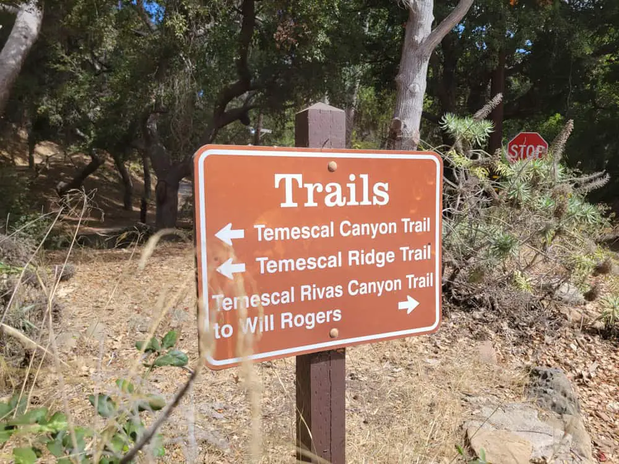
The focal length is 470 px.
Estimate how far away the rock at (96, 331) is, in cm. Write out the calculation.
Edges: (97, 321), (97, 341)
Real size: about 15.5 cm
Apparent size = 341 - 321 = 20 px
Depth = focal length * real size / apparent size = 470 * 15.5 / 20 = 364.2 cm
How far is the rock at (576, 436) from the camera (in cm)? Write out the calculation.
Edges: (569, 414), (588, 463)
Real size: about 33.3 cm
Apparent size = sqrt((588 - 569)^2 + (463 - 414)^2) = 53 px
Depth = focal length * real size / apparent size = 470 * 33.3 / 53 = 295.3 cm
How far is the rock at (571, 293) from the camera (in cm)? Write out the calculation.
Edges: (558, 288), (584, 301)
Real size: about 33.3 cm
Apparent size = sqrt((584 - 558)^2 + (301 - 288)^2) = 29 px
Depth = focal length * real size / apparent size = 470 * 33.3 / 29 = 539.7 cm
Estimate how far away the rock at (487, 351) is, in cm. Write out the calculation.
Edges: (486, 340), (486, 363)
Real size: about 20.9 cm
Apparent size = 363 - 340 = 23 px
Depth = focal length * real size / apparent size = 470 * 20.9 / 23 = 427.1 cm
